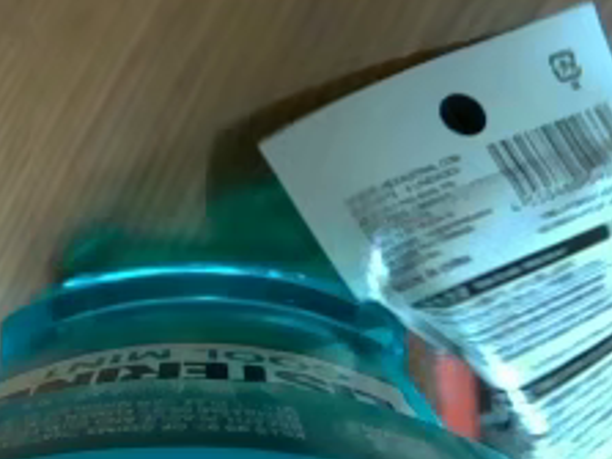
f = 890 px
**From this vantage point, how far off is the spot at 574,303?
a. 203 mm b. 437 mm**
a

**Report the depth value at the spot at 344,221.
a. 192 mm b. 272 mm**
a

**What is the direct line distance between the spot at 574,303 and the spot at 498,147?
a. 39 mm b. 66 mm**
a

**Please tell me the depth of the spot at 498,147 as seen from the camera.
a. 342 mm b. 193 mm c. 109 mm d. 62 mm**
b

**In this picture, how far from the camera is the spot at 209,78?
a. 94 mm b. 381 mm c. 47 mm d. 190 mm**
d

